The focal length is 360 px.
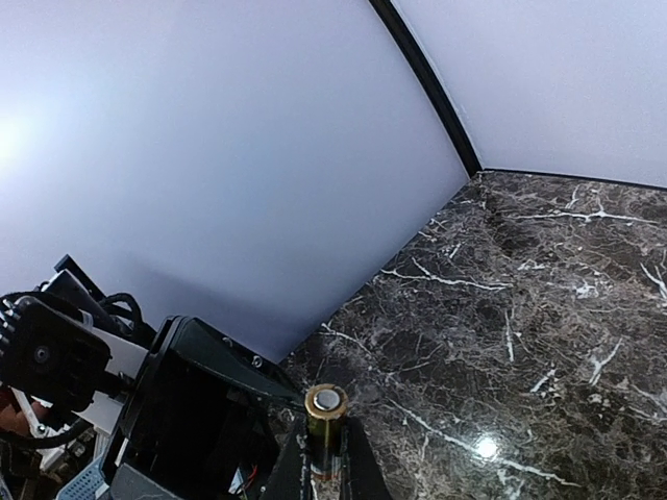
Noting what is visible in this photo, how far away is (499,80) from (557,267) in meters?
0.387

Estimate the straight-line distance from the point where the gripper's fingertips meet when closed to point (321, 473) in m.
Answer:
0.016

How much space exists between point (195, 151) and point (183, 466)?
0.542 meters

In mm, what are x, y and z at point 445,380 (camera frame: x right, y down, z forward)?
(162, 172, 434)

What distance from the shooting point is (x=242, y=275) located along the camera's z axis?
66.2 centimetres

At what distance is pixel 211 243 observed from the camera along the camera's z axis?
0.628 m

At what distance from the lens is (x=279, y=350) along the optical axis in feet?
2.369

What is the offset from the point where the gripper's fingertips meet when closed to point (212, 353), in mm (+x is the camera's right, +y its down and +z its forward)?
(-51, -5, 59)

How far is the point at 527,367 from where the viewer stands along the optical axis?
1.221 feet

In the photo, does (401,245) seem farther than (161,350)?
Yes

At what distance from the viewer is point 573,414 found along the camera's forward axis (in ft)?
0.954

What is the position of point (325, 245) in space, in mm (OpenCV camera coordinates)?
(4, -11, 722)

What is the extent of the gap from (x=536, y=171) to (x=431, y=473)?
64.1 cm

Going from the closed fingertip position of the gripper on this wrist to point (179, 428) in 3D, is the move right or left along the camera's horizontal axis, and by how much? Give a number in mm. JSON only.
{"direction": "left", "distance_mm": 72}

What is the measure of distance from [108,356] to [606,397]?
0.435 metres

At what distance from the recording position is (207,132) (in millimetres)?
586

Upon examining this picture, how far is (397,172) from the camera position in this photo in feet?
2.508

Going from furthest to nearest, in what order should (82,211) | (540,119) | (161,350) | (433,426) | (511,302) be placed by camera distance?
(540,119) > (82,211) > (511,302) > (433,426) > (161,350)

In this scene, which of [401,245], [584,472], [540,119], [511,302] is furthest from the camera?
[401,245]

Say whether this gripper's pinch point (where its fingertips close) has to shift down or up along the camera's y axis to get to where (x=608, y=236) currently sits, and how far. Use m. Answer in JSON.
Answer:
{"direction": "up", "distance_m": 0.073}

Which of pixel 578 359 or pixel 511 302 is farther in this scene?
pixel 511 302

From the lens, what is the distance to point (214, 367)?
0.480 feet

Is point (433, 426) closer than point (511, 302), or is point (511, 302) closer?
point (433, 426)

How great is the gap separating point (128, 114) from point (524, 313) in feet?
2.288

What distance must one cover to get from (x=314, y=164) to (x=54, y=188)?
0.490 metres

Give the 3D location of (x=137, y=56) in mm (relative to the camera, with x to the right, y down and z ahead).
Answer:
(-327, -340, 504)

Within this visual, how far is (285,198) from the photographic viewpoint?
0.670m
